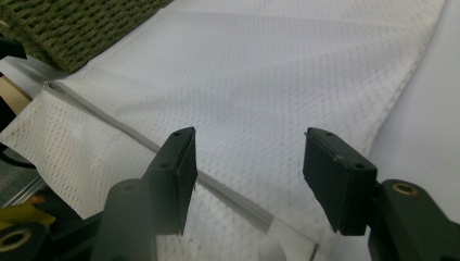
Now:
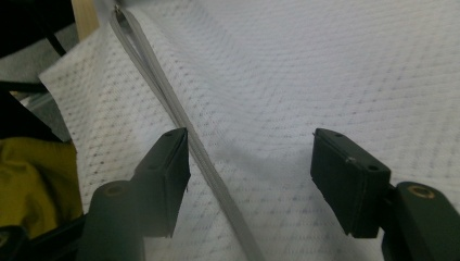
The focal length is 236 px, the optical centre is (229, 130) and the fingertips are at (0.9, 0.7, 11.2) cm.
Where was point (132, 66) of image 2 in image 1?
[71, 107]
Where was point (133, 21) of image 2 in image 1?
[62, 85]
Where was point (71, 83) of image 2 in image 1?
[22, 133]
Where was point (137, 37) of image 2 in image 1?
[68, 93]
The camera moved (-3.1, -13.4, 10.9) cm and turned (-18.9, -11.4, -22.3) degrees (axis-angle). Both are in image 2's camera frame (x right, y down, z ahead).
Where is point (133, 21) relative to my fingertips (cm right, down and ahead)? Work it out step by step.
Same point in image 1: (62, 85)
Lens distortion: small
Without the rotation = (62, 85) rotated by (18.9, 11.4, 22.3) degrees = (148, -51)
Parallax in y = -51 - 21 = -72 px
Pixels from centre = -51 - 130 = -181 px
Depth = (focal length × move down - pixels from centre × move ahead) / parallax = (236 × (-13.4) - (-181) × 10.9) / (-72) = (-3162.4 - (-1972.9)) / (-72) = -1189.5 / (-72) = 16.5 cm
Right of the camera = (x - centre x) × depth / focal length = (133 - 229) × 16.5 / 236 = -6.7 cm
Down from the camera = (y - centre y) × depth / focal length = (21 - 130) × 16.5 / 236 = -7.6 cm
Offset = (right, down, depth) - fingertips = (-6.7, -7.6, 16.5) - (0.9, 0.7, 11.2) = (-7.6, -8.3, 5.3) cm
Between the fingers? no
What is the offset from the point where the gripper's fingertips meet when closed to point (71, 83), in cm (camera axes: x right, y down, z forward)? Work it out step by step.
Same point in image 1: (22, 133)
Lens distortion: small
Without the rotation = (22, 133) rotated by (18.9, 11.4, 22.3) degrees = (105, -10)
Parallax in y = -10 - 83 = -93 px
Pixels from centre = -10 - 130 = -140 px
Depth = (focal length × move down - pixels from centre × move ahead) / parallax = (236 × (-13.4) - (-140) × 10.9) / (-93) = (-3162.4 - (-1526)) / (-93) = -1636.4 / (-93) = 17.6 cm
Right of the camera ≈ -12.0 cm
Down from the camera ≈ -3.5 cm
Offset = (right, down, depth) - fingertips = (-12.0, -3.5, 17.6) - (0.9, 0.7, 11.2) = (-12.9, -4.2, 6.4) cm
Between the fingers? no
